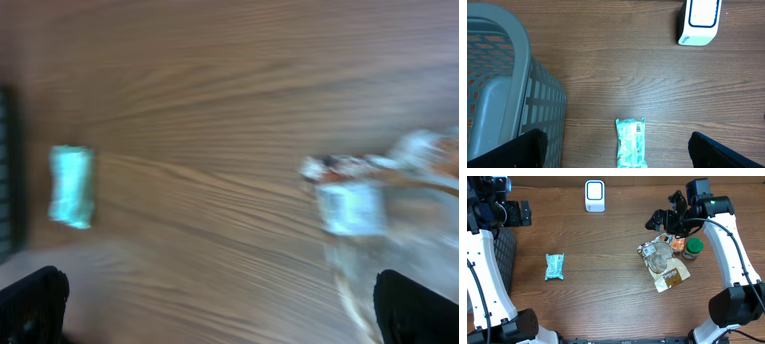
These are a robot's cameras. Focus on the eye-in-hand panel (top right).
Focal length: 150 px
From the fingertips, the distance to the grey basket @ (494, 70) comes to 408 millimeters.
